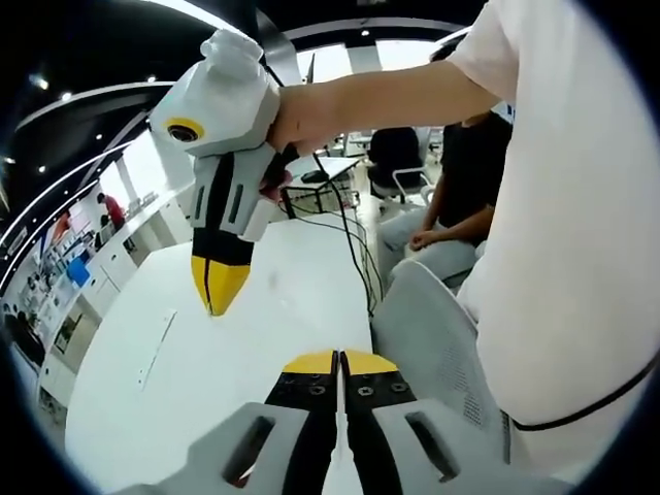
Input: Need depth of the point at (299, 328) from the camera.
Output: ~0.432m
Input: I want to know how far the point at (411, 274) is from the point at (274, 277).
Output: ~0.386m
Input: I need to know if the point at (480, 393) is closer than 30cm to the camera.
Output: yes
